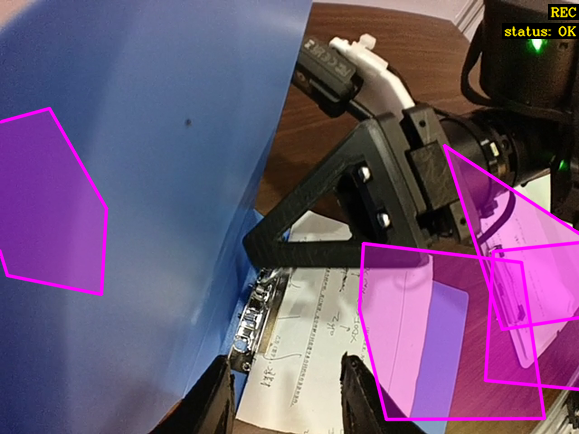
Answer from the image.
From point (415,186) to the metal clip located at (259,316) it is 16 centimetres.
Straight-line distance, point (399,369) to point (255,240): 19 centimetres.
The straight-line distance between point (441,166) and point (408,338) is 19 centimetres.
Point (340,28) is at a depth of 41 centimetres.
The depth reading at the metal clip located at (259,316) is 23 centimetres.
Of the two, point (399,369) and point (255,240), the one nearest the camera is point (255,240).
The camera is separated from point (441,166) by 12 centimetres.
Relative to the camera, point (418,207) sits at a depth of 12 centimetres.
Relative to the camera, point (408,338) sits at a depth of 25 centimetres.
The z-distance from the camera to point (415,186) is 12 centimetres.
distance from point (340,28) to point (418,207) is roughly 41 centimetres
